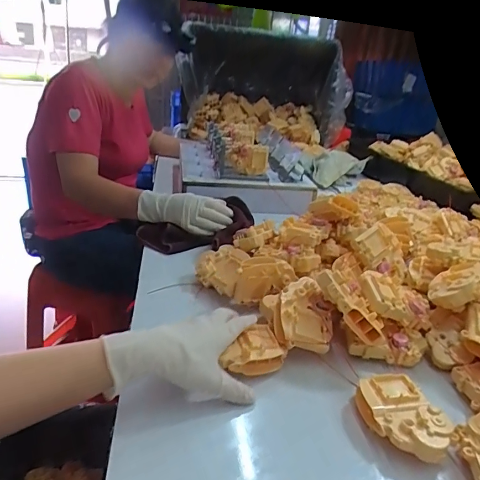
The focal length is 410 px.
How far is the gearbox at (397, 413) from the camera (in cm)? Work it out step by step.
Edge pixels: (361, 379), (441, 460)
Physical span ≈ 11.4 cm
Span in pixels = √((441 − 361)² + (460 − 379)²) = 114 px
Distance from the camera = focal length × physical span ÷ span in pixels = 410 × 11.4 ÷ 114 = 41.0 cm
